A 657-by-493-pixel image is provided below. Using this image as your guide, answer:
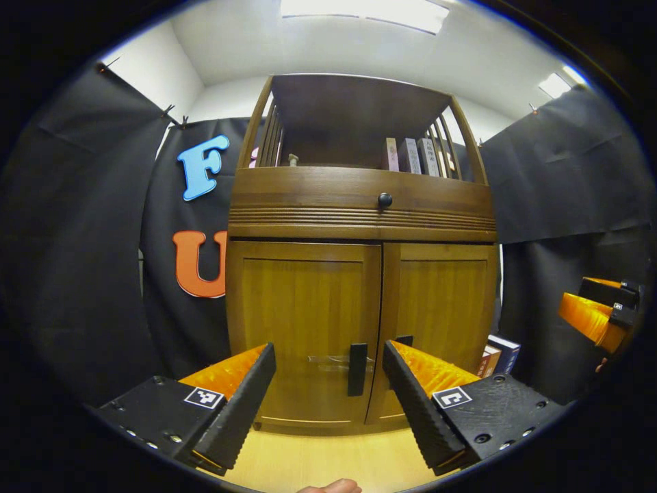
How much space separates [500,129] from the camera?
3.616 feet

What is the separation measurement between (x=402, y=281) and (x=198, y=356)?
3.024ft

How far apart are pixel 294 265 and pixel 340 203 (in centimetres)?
14.2

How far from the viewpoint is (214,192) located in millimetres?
798

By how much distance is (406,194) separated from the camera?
381mm

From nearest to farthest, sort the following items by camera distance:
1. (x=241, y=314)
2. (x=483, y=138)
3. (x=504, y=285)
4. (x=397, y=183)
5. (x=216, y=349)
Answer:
(x=241, y=314) < (x=397, y=183) < (x=216, y=349) < (x=504, y=285) < (x=483, y=138)

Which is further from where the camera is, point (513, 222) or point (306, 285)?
point (513, 222)

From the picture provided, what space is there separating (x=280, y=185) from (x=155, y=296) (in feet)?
2.63

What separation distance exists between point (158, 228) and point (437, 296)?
984 mm

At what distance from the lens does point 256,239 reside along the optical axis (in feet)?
1.16

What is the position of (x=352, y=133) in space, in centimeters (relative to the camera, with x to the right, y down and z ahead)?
(8.7, -49.1, 73.5)

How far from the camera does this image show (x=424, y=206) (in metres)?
0.38

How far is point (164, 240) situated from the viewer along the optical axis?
71.1 centimetres

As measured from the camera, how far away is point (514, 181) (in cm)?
77.4

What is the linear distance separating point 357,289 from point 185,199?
819 mm

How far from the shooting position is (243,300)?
0.34 metres

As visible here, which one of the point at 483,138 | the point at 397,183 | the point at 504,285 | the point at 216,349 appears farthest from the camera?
the point at 483,138

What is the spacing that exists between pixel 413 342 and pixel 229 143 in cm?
107.8

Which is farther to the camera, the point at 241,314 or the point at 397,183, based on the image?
the point at 397,183

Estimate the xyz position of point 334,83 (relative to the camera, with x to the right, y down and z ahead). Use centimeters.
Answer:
(1.2, -56.0, 48.9)

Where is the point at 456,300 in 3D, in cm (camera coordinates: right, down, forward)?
(25.0, 12.0, 36.6)

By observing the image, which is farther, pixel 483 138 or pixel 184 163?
pixel 483 138

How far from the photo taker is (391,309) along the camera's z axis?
14.22 inches
